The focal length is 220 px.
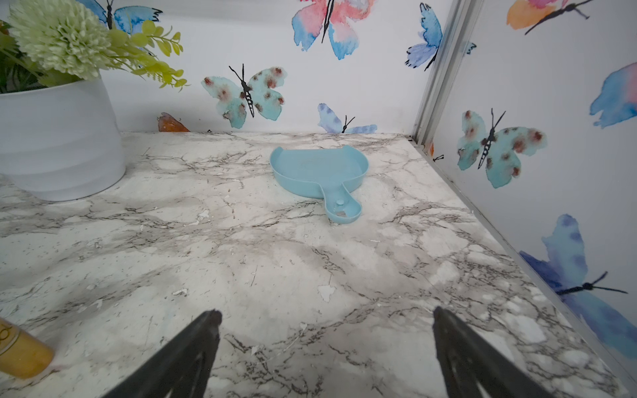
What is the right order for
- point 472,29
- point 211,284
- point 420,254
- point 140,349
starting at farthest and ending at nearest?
1. point 472,29
2. point 420,254
3. point 211,284
4. point 140,349

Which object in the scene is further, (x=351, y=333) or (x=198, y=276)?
(x=198, y=276)

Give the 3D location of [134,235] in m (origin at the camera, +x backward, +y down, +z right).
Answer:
(-0.227, 0.037, -0.189)

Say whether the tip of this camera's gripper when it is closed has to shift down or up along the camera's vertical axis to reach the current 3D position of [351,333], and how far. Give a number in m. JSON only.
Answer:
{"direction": "down", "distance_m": 0.050}

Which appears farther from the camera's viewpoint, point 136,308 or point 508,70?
point 508,70

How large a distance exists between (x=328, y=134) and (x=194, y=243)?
12.01 inches

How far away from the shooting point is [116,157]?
27.6cm

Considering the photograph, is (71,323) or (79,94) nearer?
(71,323)

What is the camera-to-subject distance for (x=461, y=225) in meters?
0.279

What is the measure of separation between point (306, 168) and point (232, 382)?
0.242 metres

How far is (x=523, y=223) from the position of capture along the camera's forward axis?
316 millimetres

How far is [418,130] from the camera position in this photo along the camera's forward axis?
486 mm

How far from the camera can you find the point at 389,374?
6.23 inches

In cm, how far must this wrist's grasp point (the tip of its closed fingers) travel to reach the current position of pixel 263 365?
9.4

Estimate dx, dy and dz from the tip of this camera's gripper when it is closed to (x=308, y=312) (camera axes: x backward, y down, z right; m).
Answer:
(-0.089, 0.039, -0.010)

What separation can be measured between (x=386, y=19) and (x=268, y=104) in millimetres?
250

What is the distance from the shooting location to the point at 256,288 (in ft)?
0.644

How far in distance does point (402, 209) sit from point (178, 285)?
0.257 m

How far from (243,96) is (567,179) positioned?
1.630 ft

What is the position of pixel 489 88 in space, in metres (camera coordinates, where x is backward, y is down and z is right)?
(-0.358, -0.164, 0.272)

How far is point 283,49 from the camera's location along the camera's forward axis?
1.270ft

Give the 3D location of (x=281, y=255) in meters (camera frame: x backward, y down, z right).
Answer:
(-0.223, 0.054, -0.038)

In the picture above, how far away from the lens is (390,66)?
1.393 feet

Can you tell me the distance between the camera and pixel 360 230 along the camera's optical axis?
25.8 centimetres

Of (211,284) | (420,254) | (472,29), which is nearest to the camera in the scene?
(211,284)

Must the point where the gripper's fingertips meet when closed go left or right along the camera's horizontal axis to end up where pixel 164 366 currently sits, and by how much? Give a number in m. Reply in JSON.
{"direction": "left", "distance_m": 0.048}

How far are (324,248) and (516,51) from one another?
37.7cm
